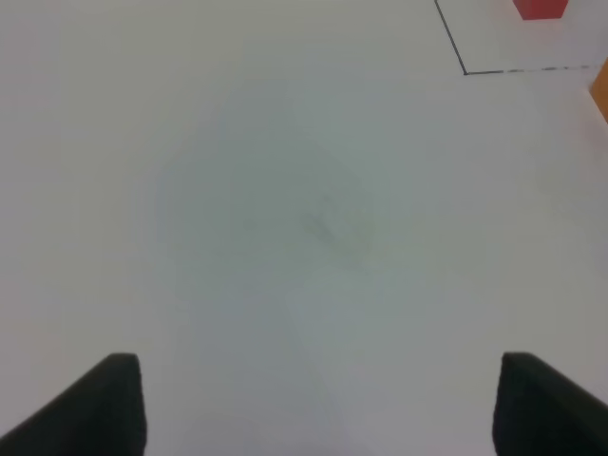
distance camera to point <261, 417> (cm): 28
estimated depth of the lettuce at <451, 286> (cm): lettuce not visible
